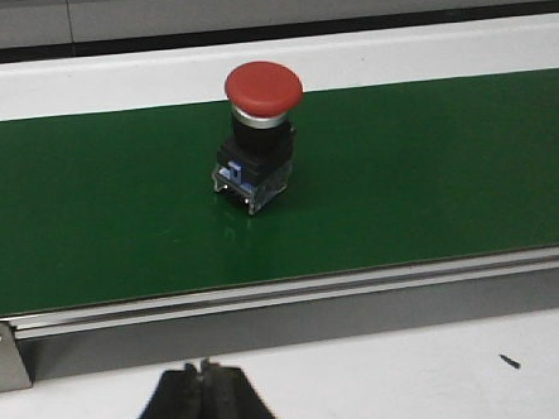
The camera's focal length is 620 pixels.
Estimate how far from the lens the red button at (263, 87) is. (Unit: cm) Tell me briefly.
Measured from the camera, the red button at (263, 87) is 29.0 cm away.

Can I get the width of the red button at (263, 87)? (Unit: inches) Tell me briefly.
The width of the red button at (263, 87) is 1.4 in.

